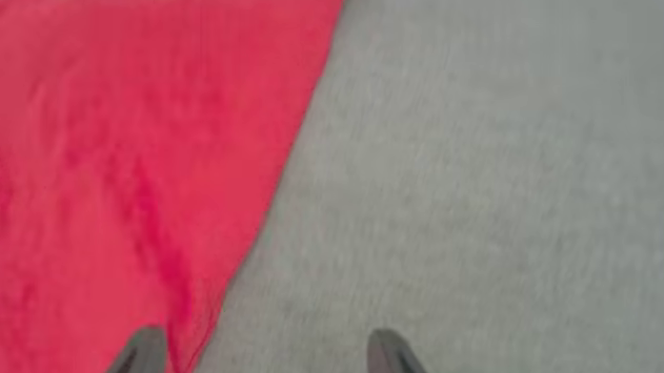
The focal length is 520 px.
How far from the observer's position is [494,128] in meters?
0.26

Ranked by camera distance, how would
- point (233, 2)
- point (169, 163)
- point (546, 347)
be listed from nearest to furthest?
1. point (546, 347)
2. point (169, 163)
3. point (233, 2)

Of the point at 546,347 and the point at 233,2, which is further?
the point at 233,2

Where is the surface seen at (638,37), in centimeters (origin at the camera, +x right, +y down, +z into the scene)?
(15.2, -7.4, 29.4)

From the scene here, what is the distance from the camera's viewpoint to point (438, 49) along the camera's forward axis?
0.946 ft

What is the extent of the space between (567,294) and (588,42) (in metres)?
0.14

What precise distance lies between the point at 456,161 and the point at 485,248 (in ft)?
0.14

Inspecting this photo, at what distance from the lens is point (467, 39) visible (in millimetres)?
293

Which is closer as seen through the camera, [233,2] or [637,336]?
[637,336]

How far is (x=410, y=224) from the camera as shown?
0.755 ft

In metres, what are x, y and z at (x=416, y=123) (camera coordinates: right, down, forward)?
(0.038, -0.029, 0.260)

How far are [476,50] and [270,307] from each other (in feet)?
0.56

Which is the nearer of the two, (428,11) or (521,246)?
(521,246)

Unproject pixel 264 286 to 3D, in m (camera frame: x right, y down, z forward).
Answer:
(-0.028, 0.042, 0.215)

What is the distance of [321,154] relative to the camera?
0.820ft

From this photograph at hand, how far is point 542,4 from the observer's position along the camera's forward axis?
308mm

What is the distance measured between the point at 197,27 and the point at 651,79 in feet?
0.75

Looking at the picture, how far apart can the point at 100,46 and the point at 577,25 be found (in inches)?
9.90

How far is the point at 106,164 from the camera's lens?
0.817ft

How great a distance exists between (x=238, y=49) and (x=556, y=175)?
0.17m

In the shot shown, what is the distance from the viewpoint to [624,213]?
234mm

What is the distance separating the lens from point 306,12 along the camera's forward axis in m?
0.30

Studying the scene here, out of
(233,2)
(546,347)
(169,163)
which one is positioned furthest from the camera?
(233,2)
